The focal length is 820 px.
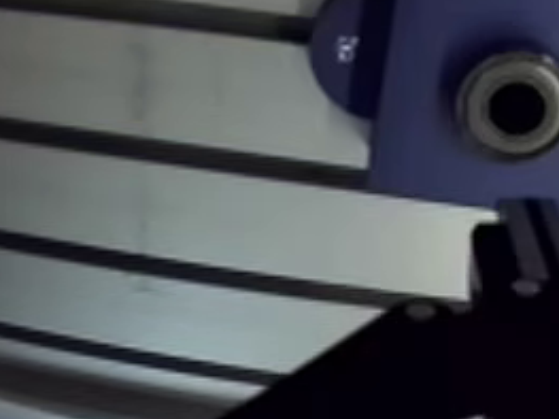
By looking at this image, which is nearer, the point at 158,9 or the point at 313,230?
the point at 158,9

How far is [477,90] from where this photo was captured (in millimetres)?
213

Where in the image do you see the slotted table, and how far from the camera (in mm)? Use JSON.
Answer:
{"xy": [83, 86], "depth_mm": 266}

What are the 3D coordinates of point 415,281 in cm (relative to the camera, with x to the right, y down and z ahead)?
(4.9, 2.6, 29.3)

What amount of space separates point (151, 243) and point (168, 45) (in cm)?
7.8

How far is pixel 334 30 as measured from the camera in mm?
234

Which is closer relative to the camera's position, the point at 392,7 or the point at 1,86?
the point at 392,7

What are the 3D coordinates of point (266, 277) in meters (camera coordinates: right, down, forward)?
(-0.005, 0.025, 0.307)

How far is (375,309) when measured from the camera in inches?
11.92

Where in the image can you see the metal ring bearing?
(515, 103)

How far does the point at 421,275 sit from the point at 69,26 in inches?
5.90

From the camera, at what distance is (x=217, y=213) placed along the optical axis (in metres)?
0.288

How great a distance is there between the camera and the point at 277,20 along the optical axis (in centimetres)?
25.0

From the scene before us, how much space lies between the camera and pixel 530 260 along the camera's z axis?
0.478ft

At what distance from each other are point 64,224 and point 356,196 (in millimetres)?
110

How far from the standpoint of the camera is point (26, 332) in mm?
342

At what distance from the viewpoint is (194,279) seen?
0.307 meters

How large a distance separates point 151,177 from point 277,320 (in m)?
0.074

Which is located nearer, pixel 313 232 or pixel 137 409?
pixel 313 232
